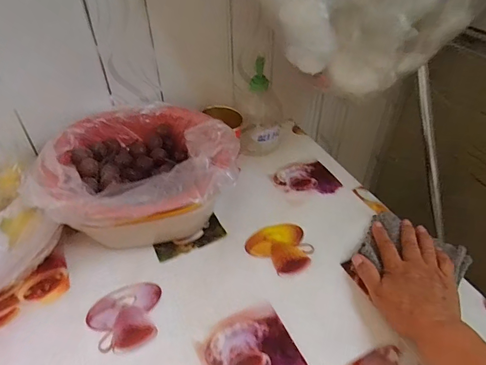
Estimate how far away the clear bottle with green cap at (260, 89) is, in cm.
60.4
